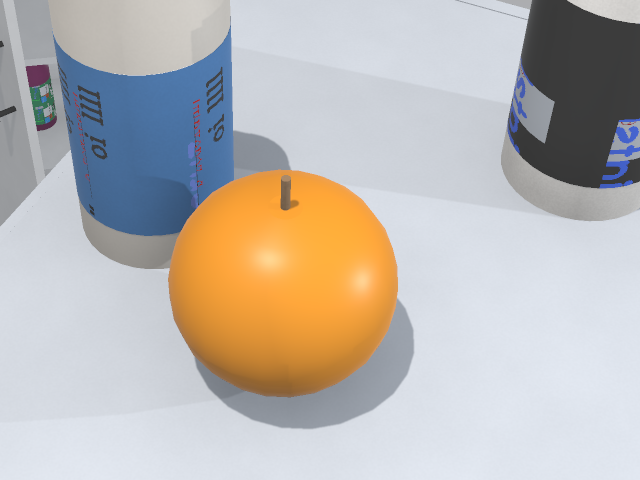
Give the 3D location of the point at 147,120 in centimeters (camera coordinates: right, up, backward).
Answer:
(-4.7, 3.3, -31.8)

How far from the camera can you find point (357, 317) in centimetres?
29.8

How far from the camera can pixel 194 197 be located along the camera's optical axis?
34.5 cm

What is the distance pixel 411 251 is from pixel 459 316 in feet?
0.098

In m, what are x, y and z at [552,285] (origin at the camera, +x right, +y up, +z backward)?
(0.073, -0.014, -0.363)

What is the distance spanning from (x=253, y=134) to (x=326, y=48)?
58 mm

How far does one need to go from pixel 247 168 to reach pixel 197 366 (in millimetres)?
86

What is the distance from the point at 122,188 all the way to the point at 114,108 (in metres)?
0.030

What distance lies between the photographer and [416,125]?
0.415 meters

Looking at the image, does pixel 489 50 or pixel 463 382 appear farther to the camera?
pixel 489 50

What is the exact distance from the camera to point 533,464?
1.040 feet

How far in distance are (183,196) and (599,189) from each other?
134 mm

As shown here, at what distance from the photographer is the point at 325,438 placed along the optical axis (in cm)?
32.0

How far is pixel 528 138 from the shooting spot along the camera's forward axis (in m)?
0.375

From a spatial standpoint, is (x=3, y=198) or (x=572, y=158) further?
(x=3, y=198)

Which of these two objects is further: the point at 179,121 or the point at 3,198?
the point at 3,198

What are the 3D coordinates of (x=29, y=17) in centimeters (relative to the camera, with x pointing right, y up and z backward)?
(-51.9, 39.7, -207.2)

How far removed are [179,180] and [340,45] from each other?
0.132 metres

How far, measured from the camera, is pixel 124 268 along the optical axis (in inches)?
14.22

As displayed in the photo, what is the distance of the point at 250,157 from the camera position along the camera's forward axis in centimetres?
39.9

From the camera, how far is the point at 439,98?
42.6cm

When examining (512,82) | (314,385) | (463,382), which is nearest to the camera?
(314,385)

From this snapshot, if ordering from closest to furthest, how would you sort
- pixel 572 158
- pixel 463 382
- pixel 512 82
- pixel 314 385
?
pixel 314 385
pixel 463 382
pixel 572 158
pixel 512 82
